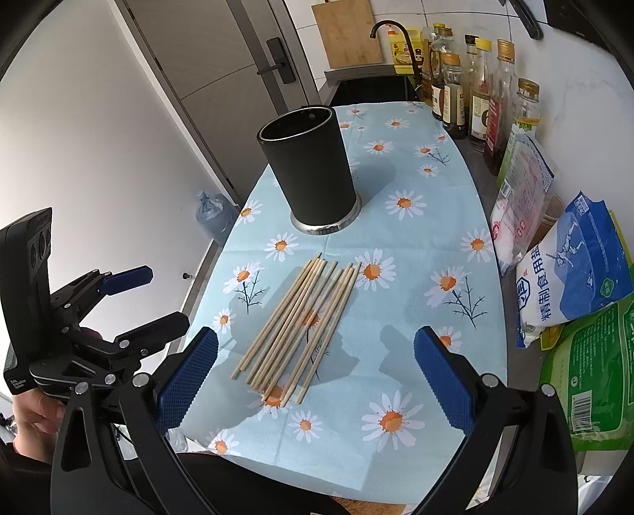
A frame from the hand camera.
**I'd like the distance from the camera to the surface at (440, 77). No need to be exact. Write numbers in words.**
forty-one centimetres

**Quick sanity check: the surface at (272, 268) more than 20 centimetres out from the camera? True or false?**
true

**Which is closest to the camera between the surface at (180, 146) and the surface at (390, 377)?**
the surface at (390, 377)

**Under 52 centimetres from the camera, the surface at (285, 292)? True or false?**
true

